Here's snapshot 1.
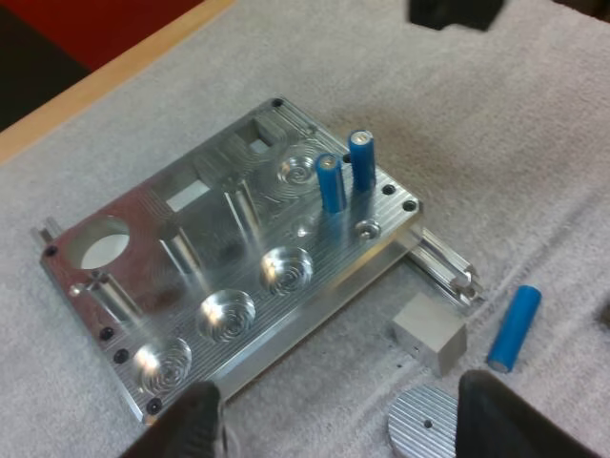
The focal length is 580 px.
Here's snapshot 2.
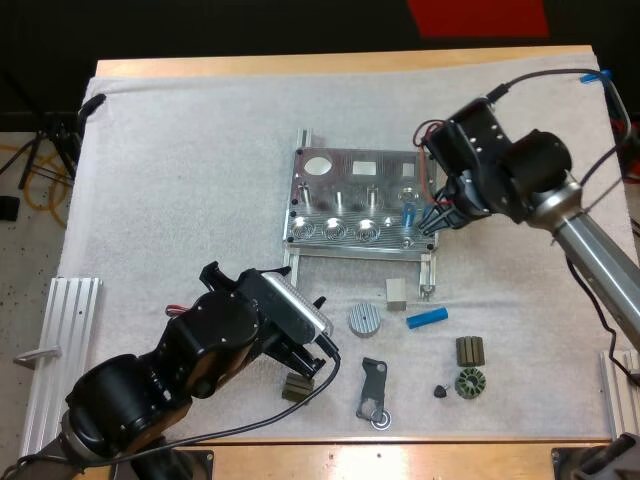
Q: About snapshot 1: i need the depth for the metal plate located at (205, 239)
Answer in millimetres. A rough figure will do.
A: Depth: 436 mm.
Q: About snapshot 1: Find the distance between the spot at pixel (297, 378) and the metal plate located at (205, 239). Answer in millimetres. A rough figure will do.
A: My estimate is 123 mm.
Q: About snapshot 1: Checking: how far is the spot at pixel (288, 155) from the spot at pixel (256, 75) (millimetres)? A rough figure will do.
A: Roughly 190 mm.
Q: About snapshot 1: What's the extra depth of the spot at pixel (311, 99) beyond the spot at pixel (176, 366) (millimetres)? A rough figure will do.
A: 210 mm behind.
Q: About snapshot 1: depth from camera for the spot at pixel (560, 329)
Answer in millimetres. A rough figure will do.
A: It's 418 mm away.
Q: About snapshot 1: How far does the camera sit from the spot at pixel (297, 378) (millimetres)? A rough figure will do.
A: About 424 mm.
